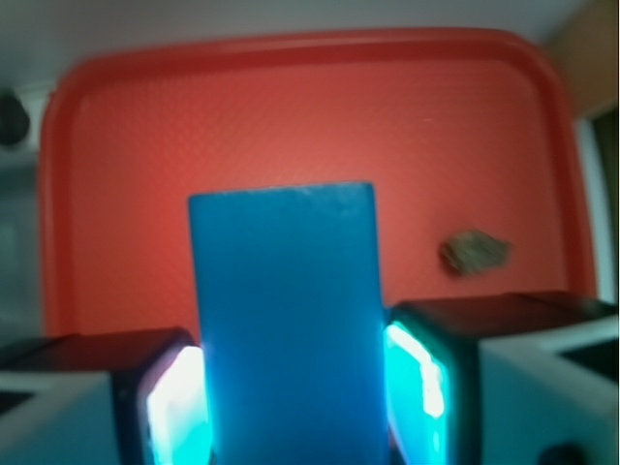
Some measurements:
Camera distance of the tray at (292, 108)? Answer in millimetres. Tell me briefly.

240 mm.

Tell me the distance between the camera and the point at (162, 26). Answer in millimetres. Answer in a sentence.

It's about 223 mm away.

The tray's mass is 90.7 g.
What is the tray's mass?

90.7 g

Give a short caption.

Gripper holding an object over a tray

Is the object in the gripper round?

No, it's rectangular.

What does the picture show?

A gripper holds a blue rectangular object above a red tray with a small brownish object in it.

